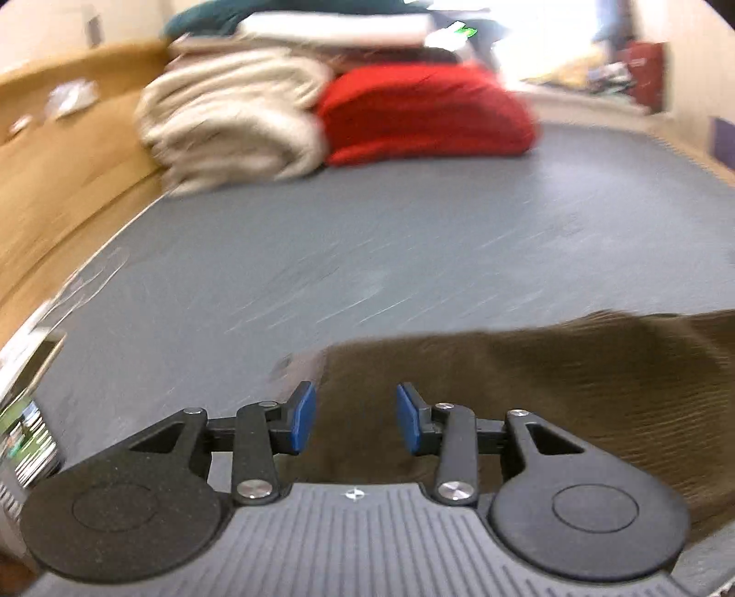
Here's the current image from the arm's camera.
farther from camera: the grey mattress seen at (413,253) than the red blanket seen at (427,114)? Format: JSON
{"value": false}
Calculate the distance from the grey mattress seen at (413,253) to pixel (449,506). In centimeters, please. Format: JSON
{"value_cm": 43.1}
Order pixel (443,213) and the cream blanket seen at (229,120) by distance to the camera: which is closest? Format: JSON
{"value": "pixel (443,213)"}
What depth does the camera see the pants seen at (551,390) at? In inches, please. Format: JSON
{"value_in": 9.9}
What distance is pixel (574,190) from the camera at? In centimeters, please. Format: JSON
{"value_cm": 58.9}
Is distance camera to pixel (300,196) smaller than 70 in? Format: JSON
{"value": true}
